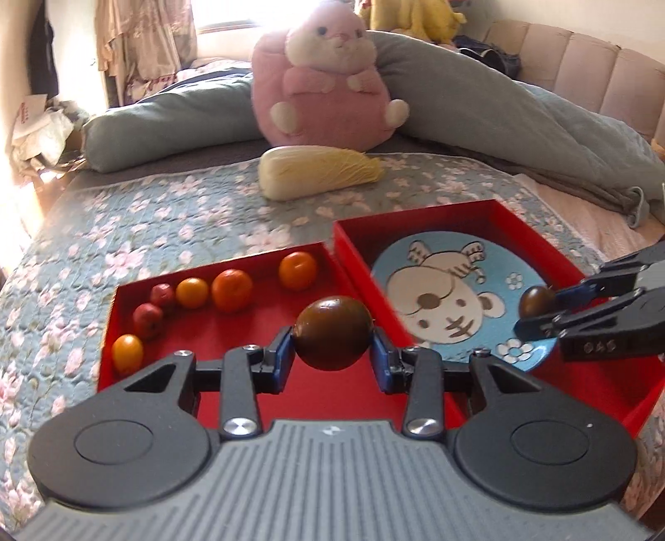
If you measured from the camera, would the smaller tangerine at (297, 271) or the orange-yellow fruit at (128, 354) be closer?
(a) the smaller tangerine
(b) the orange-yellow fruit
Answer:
(b)
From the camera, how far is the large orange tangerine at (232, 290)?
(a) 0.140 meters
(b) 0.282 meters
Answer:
(b)
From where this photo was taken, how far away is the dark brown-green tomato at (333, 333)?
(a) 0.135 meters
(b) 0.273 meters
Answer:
(a)
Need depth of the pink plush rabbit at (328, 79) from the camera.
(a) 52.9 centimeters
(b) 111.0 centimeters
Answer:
(a)
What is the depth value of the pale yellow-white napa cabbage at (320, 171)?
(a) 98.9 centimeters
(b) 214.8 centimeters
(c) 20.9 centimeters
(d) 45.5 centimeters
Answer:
(d)
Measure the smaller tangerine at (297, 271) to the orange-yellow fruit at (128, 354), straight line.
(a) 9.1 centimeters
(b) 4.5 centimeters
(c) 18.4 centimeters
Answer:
(c)
